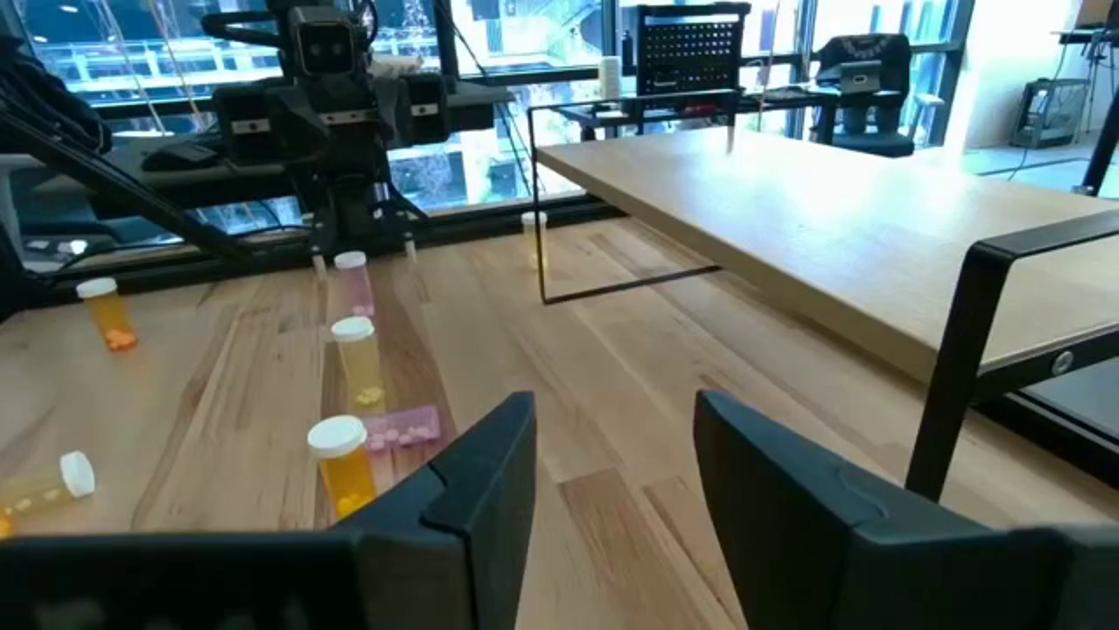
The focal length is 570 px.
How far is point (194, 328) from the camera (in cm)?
53.3
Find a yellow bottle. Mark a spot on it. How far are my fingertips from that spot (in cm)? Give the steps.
Where the fingertips would meet: at (625, 412), depth ≈ 10.9 cm
Yellow bottle: at (336, 436), depth ≈ 27.3 cm
Ahead = object depth - fingertip depth = 27.3 - 10.9 = 16.4 cm
Right of the fingertips ≈ -12.4 cm
Down from the fingertips ≈ 4.0 cm
Total distance = √(ahead² + right² + down²) = √(16.4² + (-12.4)² + 4.0²) = 20.9 cm
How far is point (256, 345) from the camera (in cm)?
49.8
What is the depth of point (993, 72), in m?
3.560
